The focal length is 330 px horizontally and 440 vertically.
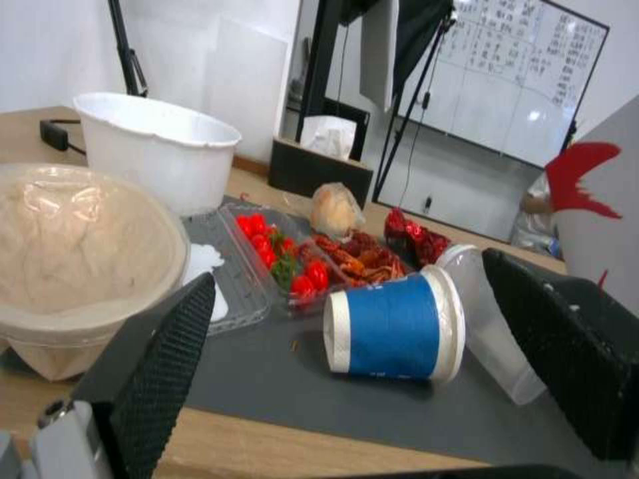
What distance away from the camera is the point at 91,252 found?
0.281 metres

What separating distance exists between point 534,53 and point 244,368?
9.620 feet

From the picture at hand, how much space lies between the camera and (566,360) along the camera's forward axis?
0.076 m

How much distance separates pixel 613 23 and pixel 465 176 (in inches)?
50.88

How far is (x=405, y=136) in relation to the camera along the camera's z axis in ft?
9.107

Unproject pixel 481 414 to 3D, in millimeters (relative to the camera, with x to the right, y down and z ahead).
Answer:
(148, 116, 293)

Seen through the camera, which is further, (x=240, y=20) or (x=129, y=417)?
(x=240, y=20)

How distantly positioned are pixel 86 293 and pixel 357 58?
2510 mm

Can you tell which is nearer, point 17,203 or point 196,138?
point 17,203

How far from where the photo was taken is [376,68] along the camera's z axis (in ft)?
4.251

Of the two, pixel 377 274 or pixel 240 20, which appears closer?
pixel 377 274

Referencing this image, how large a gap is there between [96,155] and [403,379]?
1.333ft

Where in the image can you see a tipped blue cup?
(393, 329)

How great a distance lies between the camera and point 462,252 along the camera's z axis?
382mm

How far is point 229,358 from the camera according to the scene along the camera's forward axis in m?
0.261

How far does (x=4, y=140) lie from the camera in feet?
1.597

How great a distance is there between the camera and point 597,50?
7.931 feet

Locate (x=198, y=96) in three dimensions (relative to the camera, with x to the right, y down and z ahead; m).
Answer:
(-0.271, -0.249, 0.714)
